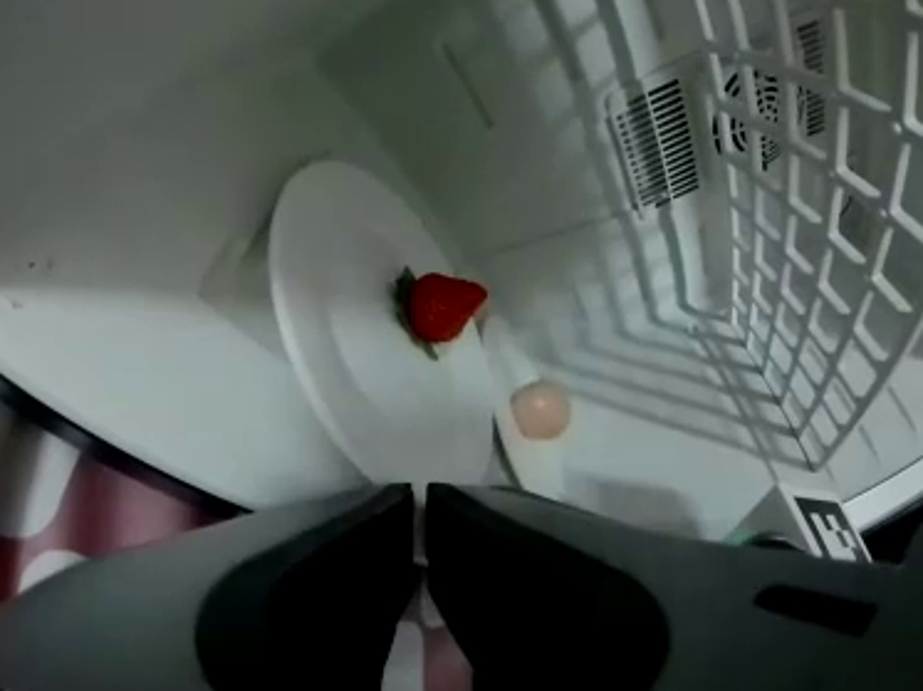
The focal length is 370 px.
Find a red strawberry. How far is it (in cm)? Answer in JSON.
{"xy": [439, 305], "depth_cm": 15.9}
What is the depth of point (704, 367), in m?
0.268
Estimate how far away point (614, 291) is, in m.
0.293
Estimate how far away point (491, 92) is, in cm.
19.5
